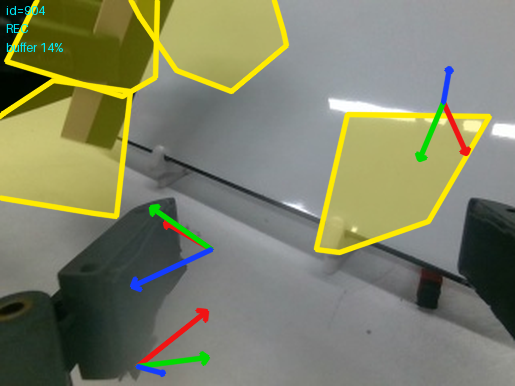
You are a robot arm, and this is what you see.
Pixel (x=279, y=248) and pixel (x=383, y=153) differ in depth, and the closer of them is pixel (x=383, y=153).
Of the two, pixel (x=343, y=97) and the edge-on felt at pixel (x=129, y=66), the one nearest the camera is the edge-on felt at pixel (x=129, y=66).
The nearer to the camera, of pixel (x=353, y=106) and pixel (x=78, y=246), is pixel (x=353, y=106).
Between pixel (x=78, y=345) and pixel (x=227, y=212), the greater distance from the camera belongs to pixel (x=227, y=212).
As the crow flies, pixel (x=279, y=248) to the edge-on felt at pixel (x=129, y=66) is 5.4 inches.
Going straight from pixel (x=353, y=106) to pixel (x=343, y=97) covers 0.4 inches.
